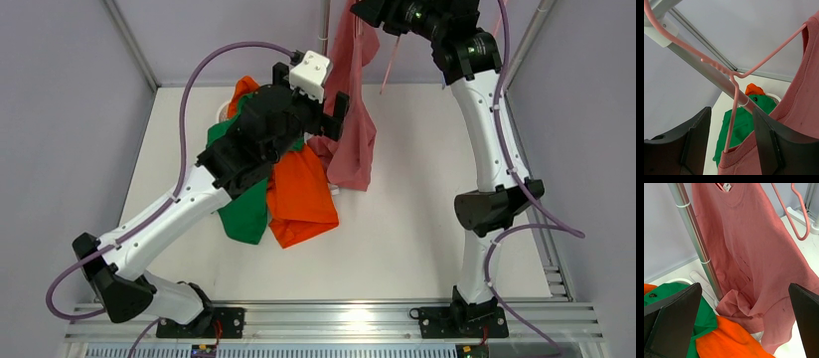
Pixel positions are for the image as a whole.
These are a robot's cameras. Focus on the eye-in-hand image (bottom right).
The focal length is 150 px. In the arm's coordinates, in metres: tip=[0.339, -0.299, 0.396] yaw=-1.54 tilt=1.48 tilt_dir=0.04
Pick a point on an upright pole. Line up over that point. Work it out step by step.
Upright pole: pixel (696, 238)
Spot straight below the gripper: (754, 343)
Error right in the picture ~ -0.095 m
Error up in the picture ~ 0.131 m
Picture right, in the arm's axes = (cos(yaw), sin(yaw)) = (cos(-1.54), sin(-1.54)) = (0.031, -1.000)
Picture up, in the arm's axes = (-sin(yaw), cos(yaw)) = (1.000, 0.031)
Move = error right * picture right + error up * picture up = -0.095 * (0.031, -1.000) + 0.131 * (1.000, 0.031) = (0.128, 0.099) m
New position = tip + move = (0.339, -0.299) + (0.128, 0.099) = (0.467, -0.200) m
Length of the move = sqrt(0.128**2 + 0.099**2) = 0.162 m
Lined up to begin with (within 0.02 m)? 0.162 >= 0.02, so no
